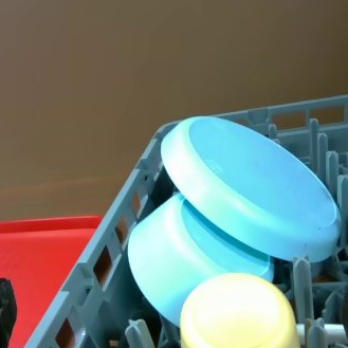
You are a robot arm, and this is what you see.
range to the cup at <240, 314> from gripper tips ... 89 mm.
